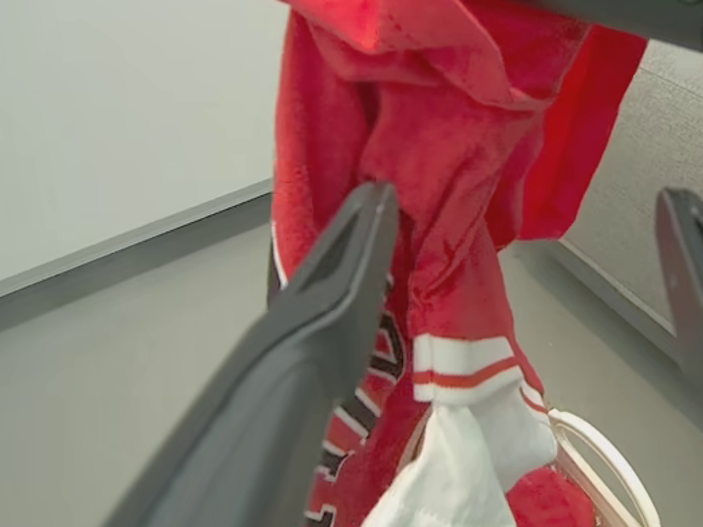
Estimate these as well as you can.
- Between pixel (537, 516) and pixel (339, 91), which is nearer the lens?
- Pixel (339, 91)
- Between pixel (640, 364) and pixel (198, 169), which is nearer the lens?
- Pixel (640, 364)
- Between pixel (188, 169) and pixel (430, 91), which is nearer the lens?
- Pixel (430, 91)
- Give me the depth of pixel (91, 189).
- 81.4 cm
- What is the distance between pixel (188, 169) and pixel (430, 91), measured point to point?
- 75.6 cm
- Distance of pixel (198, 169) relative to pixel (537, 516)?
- 58.3 cm
